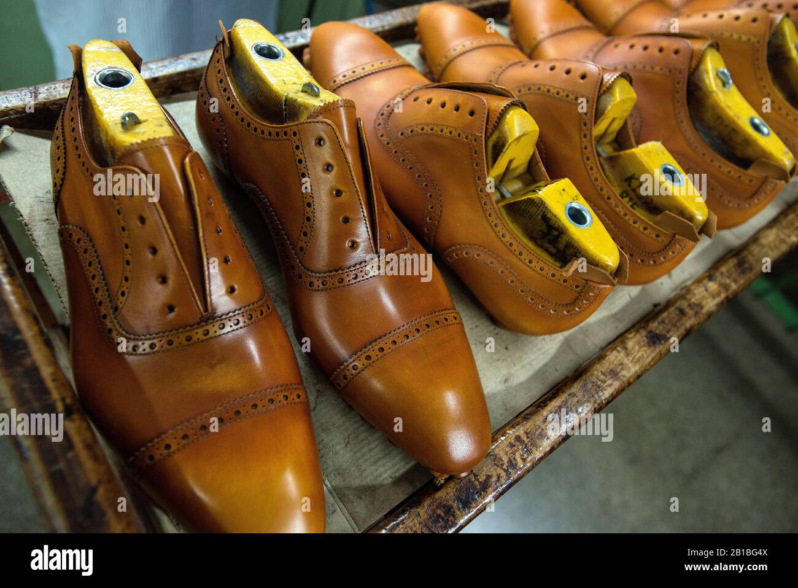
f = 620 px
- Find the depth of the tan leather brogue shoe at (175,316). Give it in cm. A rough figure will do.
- around 30 cm
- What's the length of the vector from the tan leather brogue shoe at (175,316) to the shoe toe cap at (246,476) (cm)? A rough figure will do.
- around 8 cm
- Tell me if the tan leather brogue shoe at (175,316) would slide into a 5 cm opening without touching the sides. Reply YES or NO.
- NO
